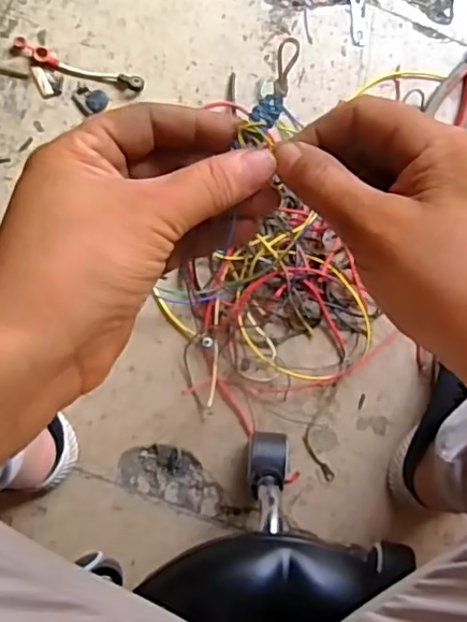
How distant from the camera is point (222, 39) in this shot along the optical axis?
2.243 ft

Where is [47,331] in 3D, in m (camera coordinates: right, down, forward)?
(-0.060, 0.006, 0.210)

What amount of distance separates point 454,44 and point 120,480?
60.9 cm

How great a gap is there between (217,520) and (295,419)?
13.3 centimetres

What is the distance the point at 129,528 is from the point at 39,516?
0.092 m

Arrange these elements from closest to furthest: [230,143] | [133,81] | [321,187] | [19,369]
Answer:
[19,369] → [321,187] → [230,143] → [133,81]

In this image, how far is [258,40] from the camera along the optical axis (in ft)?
2.237

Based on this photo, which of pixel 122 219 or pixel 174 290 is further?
pixel 174 290

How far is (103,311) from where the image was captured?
0.218 meters

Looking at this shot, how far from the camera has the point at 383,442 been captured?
699 millimetres

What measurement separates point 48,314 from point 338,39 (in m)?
0.596

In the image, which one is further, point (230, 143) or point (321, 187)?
point (230, 143)

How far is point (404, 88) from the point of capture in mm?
688

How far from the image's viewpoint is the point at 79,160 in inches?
9.34

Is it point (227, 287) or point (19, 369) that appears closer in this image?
point (19, 369)

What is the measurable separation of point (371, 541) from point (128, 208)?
22.94 inches

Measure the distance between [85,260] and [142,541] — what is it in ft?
1.785

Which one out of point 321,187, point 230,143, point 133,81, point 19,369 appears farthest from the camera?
point 133,81

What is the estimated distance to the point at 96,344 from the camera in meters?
0.226

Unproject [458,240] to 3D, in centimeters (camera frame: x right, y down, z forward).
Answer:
(7.7, -2.4, 21.0)

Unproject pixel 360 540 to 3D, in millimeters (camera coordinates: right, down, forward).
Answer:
(137, 244, 696)

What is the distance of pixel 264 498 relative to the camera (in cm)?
59.8

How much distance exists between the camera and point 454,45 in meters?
0.689
